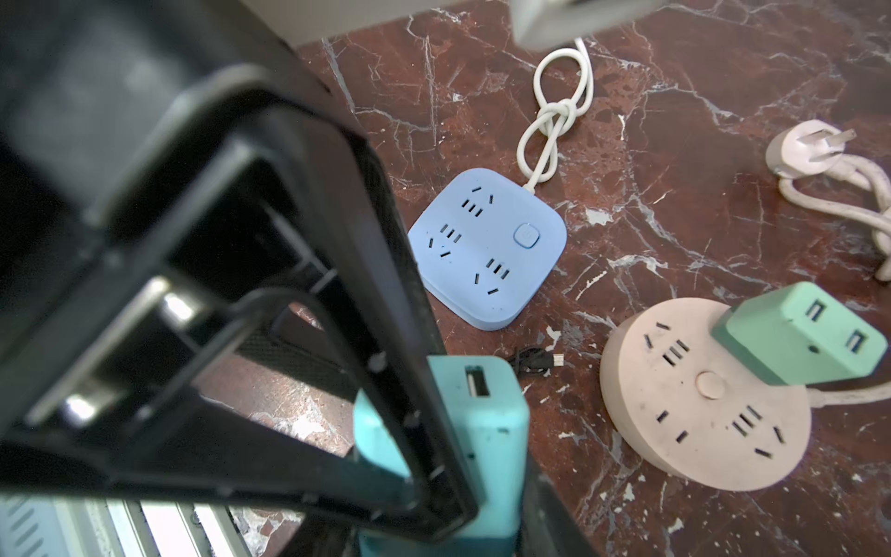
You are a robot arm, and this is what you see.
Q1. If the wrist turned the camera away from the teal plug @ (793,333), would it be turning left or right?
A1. Left.

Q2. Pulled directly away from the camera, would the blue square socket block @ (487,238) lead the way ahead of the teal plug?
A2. Yes.

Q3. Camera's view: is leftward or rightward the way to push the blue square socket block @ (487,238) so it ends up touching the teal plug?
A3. Rightward.

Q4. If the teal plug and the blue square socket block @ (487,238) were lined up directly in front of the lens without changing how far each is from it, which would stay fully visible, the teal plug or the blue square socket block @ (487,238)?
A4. The teal plug.

